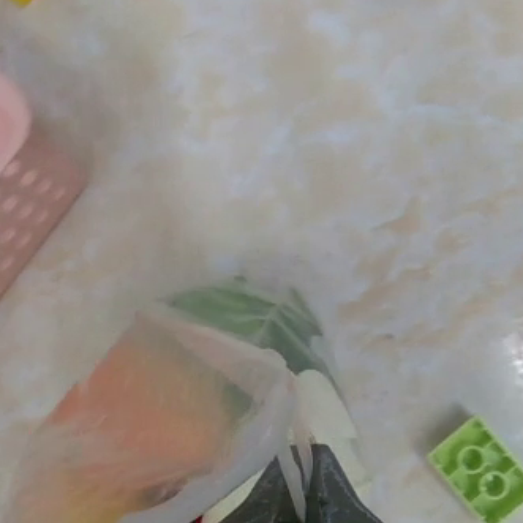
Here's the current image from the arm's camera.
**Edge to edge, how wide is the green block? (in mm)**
30 millimeters

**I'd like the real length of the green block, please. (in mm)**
47 millimeters

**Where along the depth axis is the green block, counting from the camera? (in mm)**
332 millimeters

